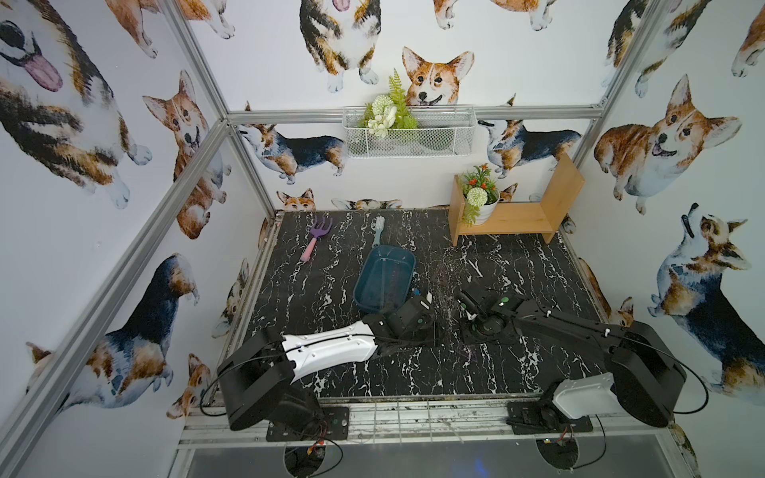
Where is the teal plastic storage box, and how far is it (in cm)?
(385, 277), 102.9 cm
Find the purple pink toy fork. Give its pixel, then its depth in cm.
(317, 231), 117.5 cm
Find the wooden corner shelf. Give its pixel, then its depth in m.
(558, 192), 1.076 m
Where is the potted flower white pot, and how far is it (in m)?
(481, 192), 0.961 m
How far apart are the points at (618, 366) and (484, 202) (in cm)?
61.6
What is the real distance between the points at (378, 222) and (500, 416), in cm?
75.3
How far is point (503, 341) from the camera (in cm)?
88.9
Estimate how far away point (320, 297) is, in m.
0.990
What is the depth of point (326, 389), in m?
0.812
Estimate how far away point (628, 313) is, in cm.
89.7
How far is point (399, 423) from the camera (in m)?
0.763
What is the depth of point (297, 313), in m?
0.954
